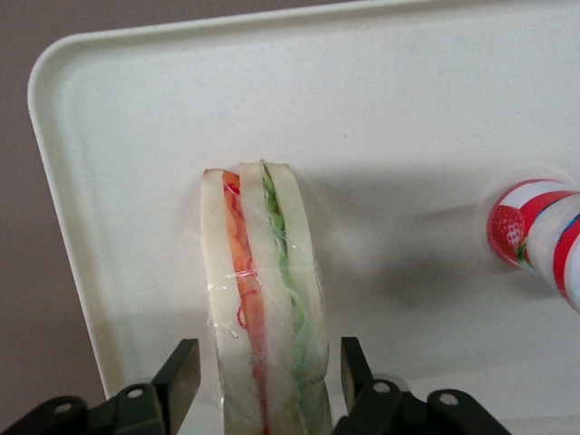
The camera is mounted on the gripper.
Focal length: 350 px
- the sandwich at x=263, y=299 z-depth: 123 millimeters
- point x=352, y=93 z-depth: 178 millimeters
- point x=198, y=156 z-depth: 187 millimeters
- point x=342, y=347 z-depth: 142 millimeters
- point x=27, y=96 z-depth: 184 millimeters
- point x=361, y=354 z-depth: 134 millimeters
